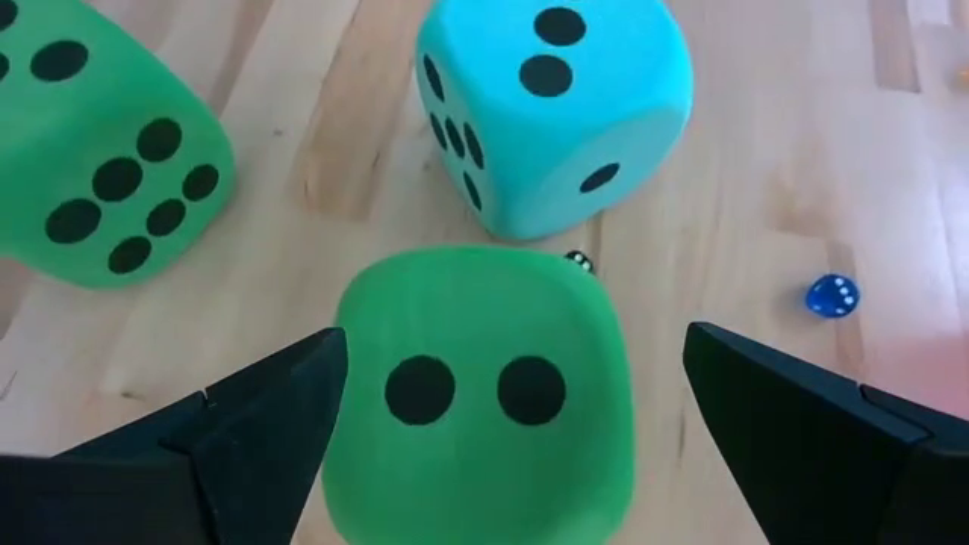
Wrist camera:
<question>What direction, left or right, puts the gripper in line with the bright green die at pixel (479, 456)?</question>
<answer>Left.</answer>
